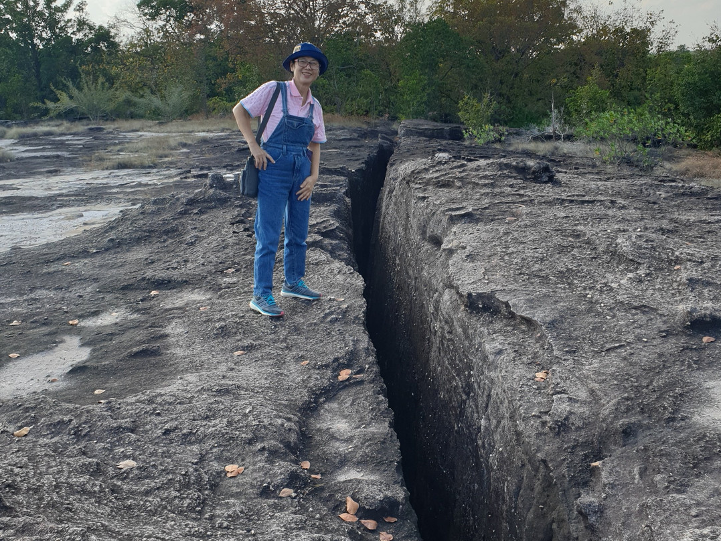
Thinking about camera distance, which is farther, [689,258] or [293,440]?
[689,258]

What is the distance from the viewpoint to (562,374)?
2937 mm

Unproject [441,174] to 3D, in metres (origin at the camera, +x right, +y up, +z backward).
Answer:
(0.88, 1.04, -6.74)

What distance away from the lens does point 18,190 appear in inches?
435

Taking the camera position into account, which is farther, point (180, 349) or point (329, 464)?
point (180, 349)

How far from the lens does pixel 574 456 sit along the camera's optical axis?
8.30ft

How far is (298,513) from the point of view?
7.93ft

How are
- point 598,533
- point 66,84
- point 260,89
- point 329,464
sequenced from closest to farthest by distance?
point 598,533 → point 329,464 → point 260,89 → point 66,84

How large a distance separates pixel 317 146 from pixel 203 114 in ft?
92.0

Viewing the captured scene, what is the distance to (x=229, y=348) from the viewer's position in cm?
388

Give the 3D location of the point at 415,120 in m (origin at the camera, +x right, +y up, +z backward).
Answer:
(1.46, 3.97, -16.53)

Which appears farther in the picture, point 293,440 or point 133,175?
point 133,175

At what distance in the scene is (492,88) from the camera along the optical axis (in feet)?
69.1

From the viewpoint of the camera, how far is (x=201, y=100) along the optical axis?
31.0 m

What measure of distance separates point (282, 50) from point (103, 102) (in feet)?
36.1

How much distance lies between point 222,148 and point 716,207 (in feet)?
40.4

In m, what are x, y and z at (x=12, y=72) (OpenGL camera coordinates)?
(-19.37, 11.01, -34.64)

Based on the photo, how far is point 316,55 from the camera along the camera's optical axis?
3555 mm

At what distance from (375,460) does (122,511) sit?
1103 millimetres

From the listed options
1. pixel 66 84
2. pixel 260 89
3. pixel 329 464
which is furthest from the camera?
pixel 66 84

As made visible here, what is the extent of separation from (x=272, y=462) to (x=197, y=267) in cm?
319

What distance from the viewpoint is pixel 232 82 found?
29.4 metres

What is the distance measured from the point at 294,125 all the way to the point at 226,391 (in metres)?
1.55
